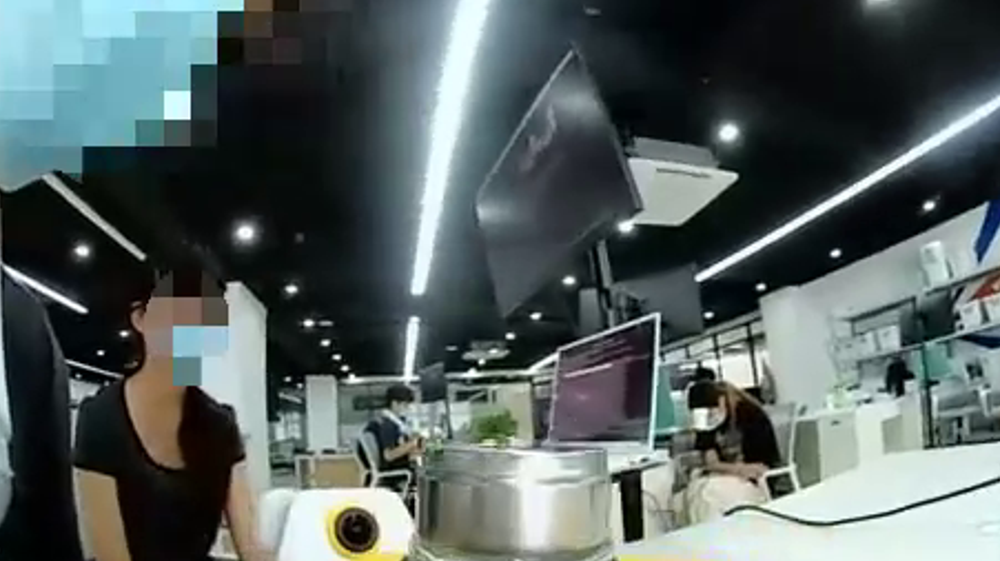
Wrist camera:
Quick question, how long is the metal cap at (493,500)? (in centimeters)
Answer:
4.0 cm.
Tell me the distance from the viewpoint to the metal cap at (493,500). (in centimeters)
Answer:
8.6 cm.
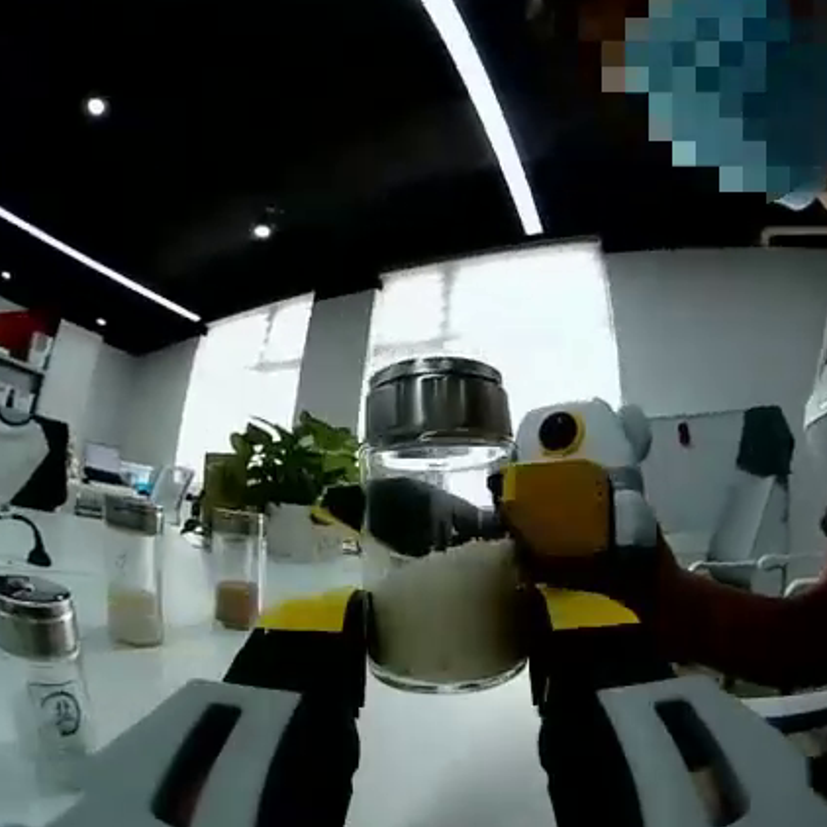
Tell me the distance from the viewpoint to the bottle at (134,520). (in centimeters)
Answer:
24.4 cm.
